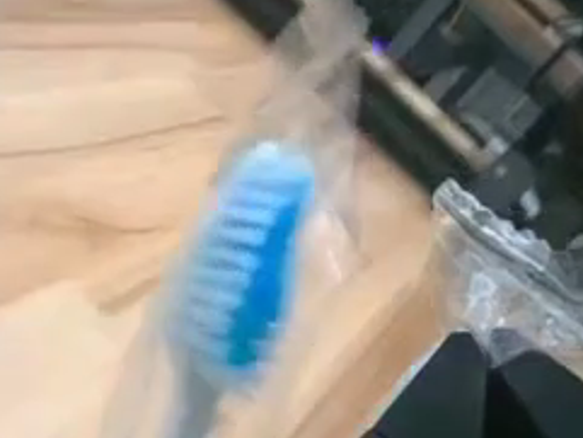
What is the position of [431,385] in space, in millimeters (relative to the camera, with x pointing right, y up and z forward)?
(15, -18, 84)

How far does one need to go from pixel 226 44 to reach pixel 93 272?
0.271 m

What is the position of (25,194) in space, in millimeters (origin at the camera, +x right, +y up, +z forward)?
(-98, 9, 312)

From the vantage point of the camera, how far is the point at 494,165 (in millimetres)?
600

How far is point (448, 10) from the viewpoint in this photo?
1.849 meters

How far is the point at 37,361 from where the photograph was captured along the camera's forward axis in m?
0.258

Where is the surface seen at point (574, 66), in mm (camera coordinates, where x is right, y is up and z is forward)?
(625, 338, 1662)

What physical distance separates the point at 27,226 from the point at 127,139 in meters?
0.093

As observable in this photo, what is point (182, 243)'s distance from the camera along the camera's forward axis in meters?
0.349

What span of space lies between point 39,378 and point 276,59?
1.191 feet

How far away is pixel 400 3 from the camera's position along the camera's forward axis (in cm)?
252.8

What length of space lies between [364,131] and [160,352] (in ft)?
1.048

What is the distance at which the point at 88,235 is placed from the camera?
0.316 meters

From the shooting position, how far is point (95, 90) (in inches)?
15.60

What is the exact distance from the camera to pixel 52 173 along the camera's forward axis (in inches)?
13.06

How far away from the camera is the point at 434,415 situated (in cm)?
7.6
